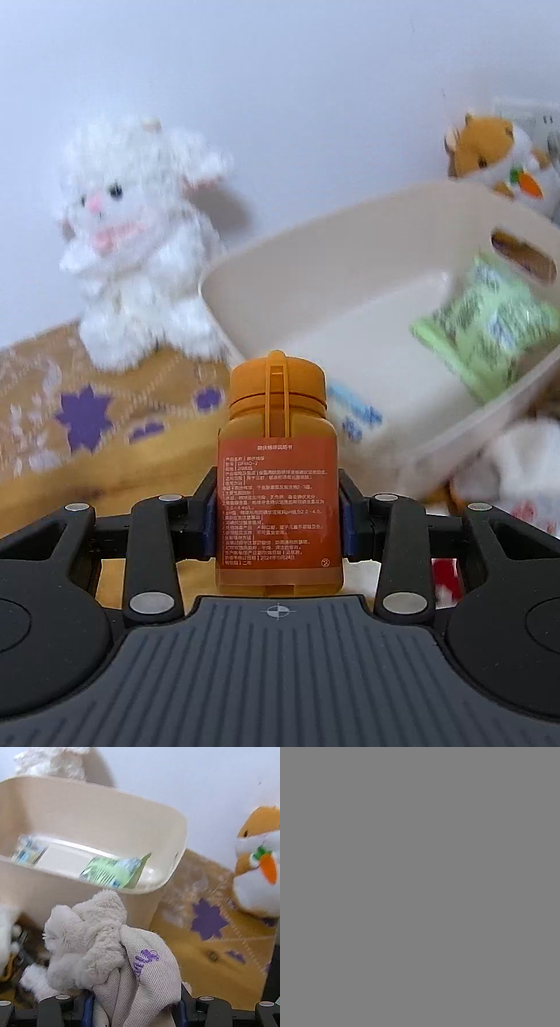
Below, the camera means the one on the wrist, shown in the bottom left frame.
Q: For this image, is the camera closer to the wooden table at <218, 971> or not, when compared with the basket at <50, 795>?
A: yep
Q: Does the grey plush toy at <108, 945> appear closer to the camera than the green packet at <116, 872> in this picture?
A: yep
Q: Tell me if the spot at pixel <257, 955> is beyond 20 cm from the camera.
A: yep
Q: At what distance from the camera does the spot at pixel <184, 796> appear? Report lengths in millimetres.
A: 484 mm
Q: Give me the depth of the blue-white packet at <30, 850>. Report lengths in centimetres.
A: 44.0 cm
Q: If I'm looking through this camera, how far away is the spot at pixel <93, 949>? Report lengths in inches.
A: 4.5 in
